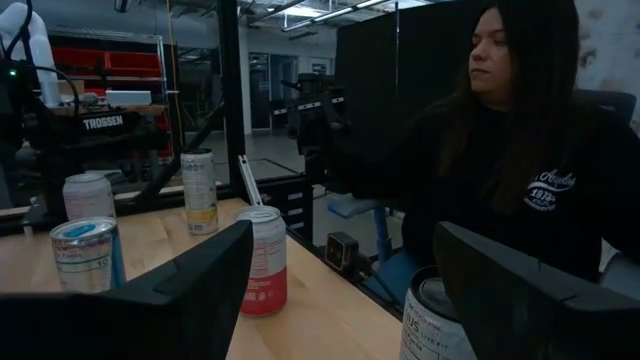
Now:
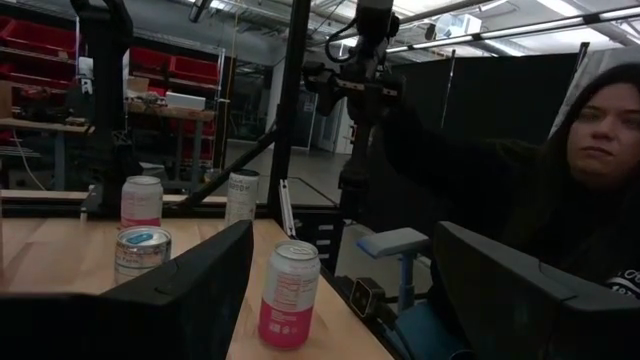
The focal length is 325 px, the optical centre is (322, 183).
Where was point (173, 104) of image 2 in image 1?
[116, 103]
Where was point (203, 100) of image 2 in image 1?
[148, 93]
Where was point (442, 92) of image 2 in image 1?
[392, 48]
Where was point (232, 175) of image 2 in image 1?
[183, 156]
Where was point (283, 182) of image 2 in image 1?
[242, 158]
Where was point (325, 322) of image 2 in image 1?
[303, 282]
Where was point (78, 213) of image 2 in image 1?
[21, 227]
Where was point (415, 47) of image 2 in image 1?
[359, 7]
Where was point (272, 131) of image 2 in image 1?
[220, 107]
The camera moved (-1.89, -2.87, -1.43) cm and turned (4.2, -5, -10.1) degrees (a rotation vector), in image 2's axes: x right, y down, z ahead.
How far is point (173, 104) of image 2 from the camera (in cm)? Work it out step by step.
Same point in image 1: (116, 103)
Lens distortion: small
Corrected for the turn = (116, 103) rotated by (-4.2, 5, 10.1) degrees = (171, 101)
Parallax in y = 101 - 104 = -3 px, too small to triangulate
Depth ≈ 259.3 cm
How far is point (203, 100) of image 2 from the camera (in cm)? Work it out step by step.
Same point in image 1: (148, 93)
Lens distortion: small
Corrected for the turn = (148, 93) rotated by (-4.2, 5, 10.1) degrees = (201, 96)
Parallax in y = 96 - 100 = -4 px, too small to triangulate
Depth ≈ 271.3 cm
